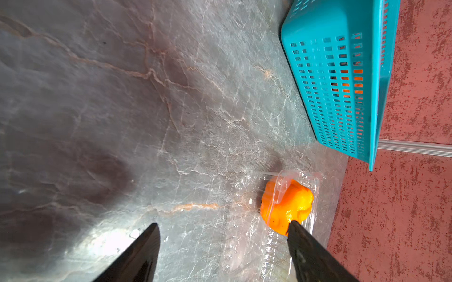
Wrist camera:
Approach-axis distance from fingertips to the frontmost orange, please. Report lengths in cm. 8.8 centimetres.
How far left/right must the TCP travel to sit in line with the frontmost orange in cm? Right: 9.4 centimetres.
